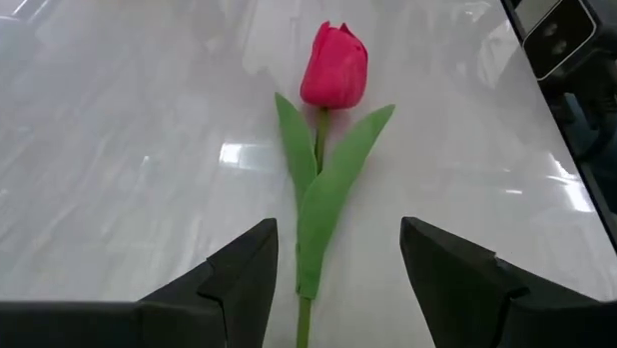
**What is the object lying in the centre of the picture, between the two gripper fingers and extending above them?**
A pink tulip

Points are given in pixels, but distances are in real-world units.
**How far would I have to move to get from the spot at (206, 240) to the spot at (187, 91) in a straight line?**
Approximately 9.2 cm.

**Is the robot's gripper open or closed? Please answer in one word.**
Open

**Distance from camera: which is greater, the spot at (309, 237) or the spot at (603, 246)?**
The spot at (603, 246).

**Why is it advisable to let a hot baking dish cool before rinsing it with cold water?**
A sudden change in temperature may cause the dish to crack or warp.

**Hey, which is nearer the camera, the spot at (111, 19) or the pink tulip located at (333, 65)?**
The pink tulip located at (333, 65).

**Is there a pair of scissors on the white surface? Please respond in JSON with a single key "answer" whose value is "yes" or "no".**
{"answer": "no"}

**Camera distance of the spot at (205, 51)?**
Approximately 20.6 cm.

